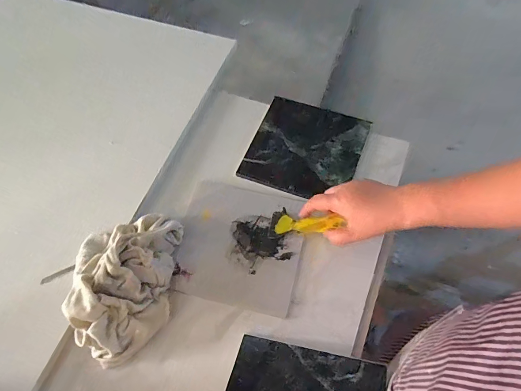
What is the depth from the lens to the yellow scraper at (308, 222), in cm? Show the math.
Edges: (273, 223), (345, 223)
Real size parallel to the image plane: about 11.2 cm
Apparent size = 345 - 273 = 72 px
Focal length: about 340 px
Distance = focal length * real size / apparent size = 340 * 11.2 / 72 = 52.9 cm
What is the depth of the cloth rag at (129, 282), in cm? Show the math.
Edges: (148, 214), (103, 368)
Real size parallel to the image plane: about 23.6 cm
Apparent size = sqrt((148 - 103)^2 + (368 - 214)^2) = 160 px
Distance = focal length * real size / apparent size = 340 * 23.6 / 160 = 50.2 cm
